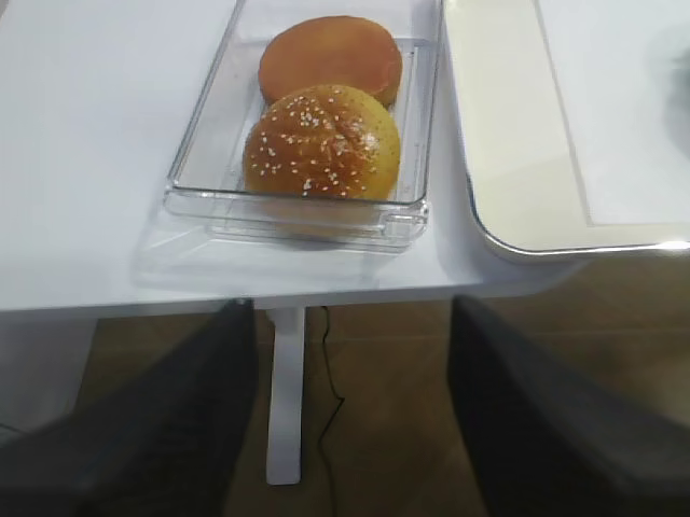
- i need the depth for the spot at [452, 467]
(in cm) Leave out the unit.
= 101.4
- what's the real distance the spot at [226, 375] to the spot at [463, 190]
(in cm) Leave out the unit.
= 24.2
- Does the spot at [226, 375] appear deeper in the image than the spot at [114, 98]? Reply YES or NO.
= NO
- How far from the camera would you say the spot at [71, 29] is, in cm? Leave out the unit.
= 43.2
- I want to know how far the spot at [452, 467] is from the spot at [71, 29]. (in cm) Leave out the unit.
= 94.4
